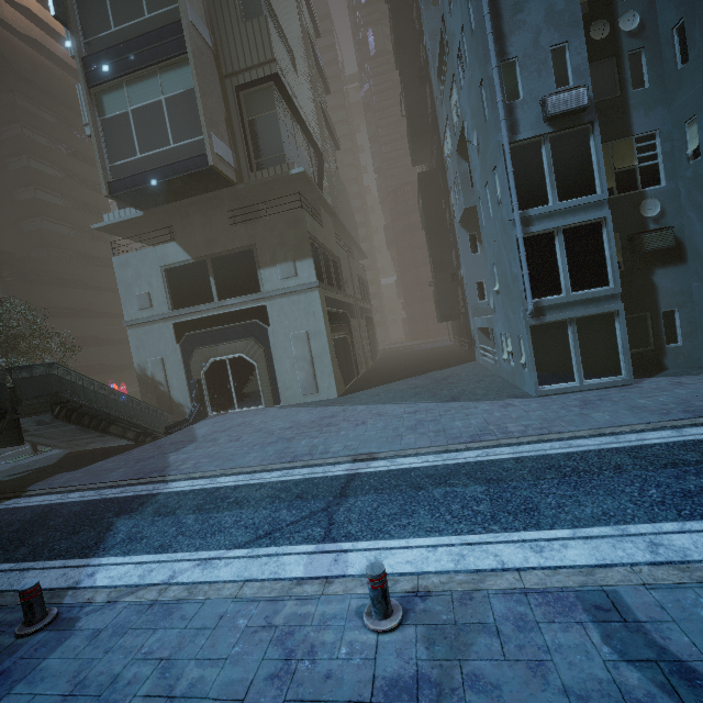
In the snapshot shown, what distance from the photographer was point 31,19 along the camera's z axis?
119 ft

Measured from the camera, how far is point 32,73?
34.5 meters

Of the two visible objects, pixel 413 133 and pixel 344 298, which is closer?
pixel 344 298

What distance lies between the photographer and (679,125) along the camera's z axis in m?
11.7

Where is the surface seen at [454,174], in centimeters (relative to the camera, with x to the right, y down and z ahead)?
(597, -1031, 2044)

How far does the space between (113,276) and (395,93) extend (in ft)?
186

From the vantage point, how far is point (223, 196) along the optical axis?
62.5 ft

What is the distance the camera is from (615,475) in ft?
20.6

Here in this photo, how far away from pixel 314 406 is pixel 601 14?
18.6 metres

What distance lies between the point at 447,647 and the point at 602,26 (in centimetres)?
1827

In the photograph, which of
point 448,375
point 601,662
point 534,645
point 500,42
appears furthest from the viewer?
point 448,375

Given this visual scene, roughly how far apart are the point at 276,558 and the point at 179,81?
20.5 m

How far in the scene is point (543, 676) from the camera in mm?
3137

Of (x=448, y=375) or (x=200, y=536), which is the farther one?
(x=448, y=375)

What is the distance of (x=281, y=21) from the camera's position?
68.8ft

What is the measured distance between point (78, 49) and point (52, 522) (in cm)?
2134

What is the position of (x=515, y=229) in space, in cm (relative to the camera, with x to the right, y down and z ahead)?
(552, -411, 1180)

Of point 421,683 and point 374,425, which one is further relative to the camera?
point 374,425

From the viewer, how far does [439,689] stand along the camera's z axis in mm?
3180

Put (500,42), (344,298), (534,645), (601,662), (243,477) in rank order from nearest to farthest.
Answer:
(601,662), (534,645), (243,477), (500,42), (344,298)

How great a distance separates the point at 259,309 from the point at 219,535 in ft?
47.0

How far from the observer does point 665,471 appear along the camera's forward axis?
610cm

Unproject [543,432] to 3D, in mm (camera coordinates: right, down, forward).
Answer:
(4793, 2019, 8789)
